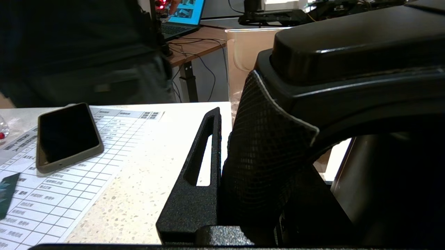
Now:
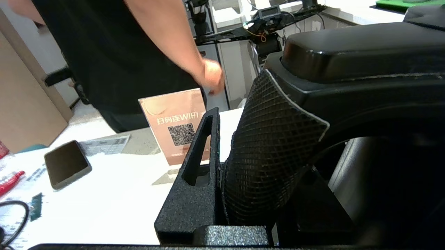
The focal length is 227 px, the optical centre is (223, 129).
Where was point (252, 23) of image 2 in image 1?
[315, 6]
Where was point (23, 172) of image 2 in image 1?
[3, 135]
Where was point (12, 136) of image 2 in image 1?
hidden
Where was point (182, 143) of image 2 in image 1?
hidden
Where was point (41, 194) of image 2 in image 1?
[18, 176]
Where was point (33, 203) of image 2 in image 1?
[1, 189]
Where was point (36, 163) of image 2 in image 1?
[26, 126]
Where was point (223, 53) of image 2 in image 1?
hidden
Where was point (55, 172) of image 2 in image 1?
[48, 144]
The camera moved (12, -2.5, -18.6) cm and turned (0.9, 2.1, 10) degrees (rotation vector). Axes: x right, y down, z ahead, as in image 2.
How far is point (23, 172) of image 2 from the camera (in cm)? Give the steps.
Match in image 1: (3, 135)
Lens distortion: too large to triangulate
Depth: about 51.3 cm
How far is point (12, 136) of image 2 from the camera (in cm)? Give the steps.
Match in image 1: hidden, so can't triangulate
Depth: about 173.8 cm
